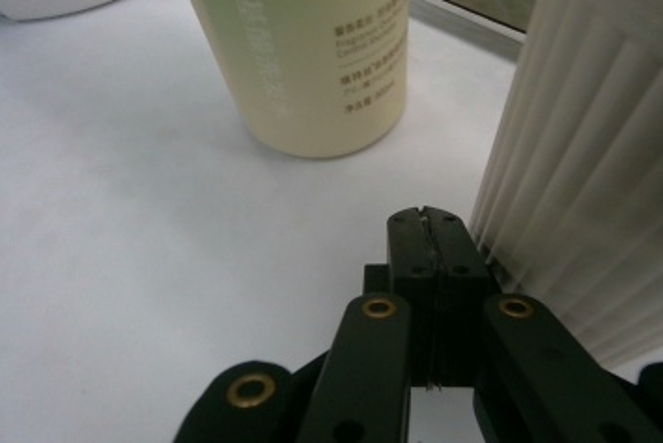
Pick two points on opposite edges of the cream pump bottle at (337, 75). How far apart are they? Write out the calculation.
Physical size ≈ 6.9 cm
Opposite edges: (225, 75), (404, 75)
Size in pixels = 404 - 225 = 179 px
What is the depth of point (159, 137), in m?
0.186
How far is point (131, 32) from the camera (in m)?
0.229
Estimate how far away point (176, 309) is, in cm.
14.3
